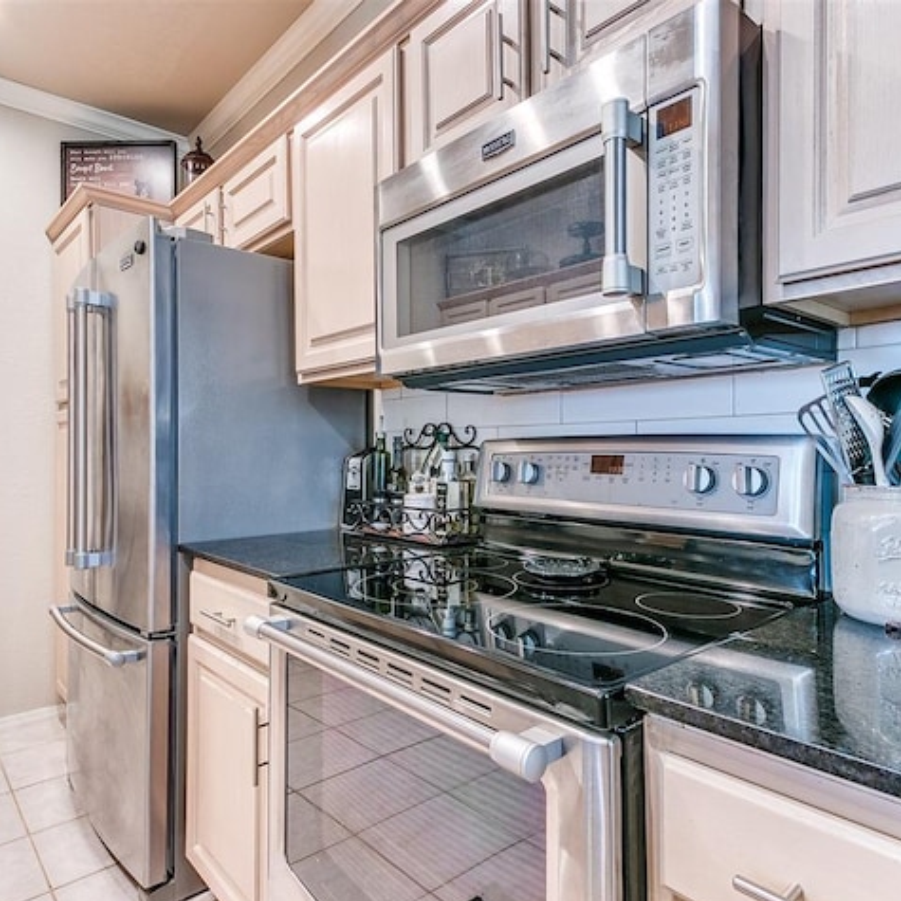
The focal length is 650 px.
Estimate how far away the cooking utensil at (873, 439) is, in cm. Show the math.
Edges: (857, 395), (890, 486)
True span ≈ 13.8 cm
Apparent span = √((890 - 857)² + (486 - 395)²) = 97 px
Distance = focal length · true span / apparent span = 650 · 13.8 / 97 = 92.5 cm
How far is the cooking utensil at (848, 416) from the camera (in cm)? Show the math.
Edges: (839, 362), (875, 483)
True span ≈ 19.0 cm
Apparent span = √((875 - 839)² + (483 - 362)²) = 126 px
Distance = focal length · true span / apparent span = 650 · 19.0 / 126 = 98.0 cm
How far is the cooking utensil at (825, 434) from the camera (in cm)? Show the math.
Edges: (812, 399), (843, 482)
True span ≈ 14.1 cm
Apparent span = √((843 - 812)² + (482 - 399)²) = 89 px
Distance = focal length · true span / apparent span = 650 · 14.1 / 89 = 103.0 cm
